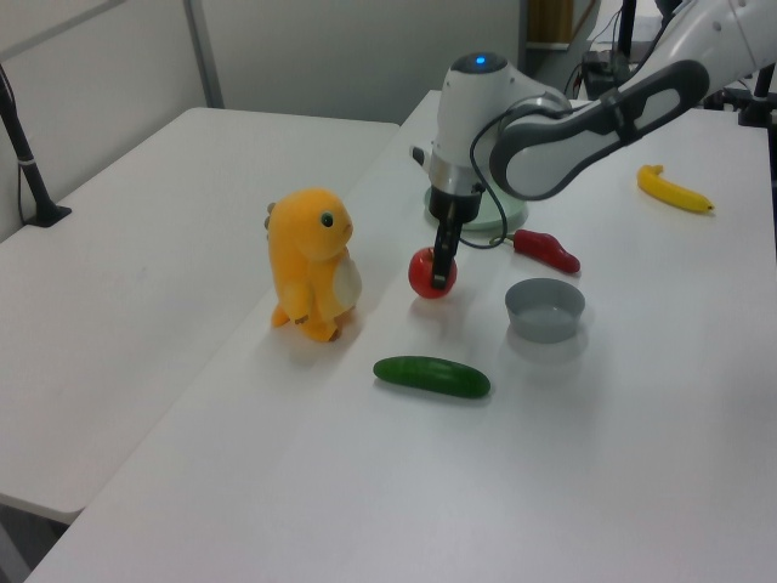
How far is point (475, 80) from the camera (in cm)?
91.6
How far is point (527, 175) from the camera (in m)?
0.882
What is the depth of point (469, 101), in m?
0.930
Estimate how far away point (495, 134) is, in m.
0.975
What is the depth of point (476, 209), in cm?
105.9
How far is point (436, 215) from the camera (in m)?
1.065
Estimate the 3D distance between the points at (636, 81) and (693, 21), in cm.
8.9
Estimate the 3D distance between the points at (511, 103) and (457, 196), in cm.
16.3
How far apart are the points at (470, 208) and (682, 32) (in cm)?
35.2
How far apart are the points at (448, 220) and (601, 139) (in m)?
0.268
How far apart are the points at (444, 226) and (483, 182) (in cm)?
8.8
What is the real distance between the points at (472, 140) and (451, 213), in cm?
12.3
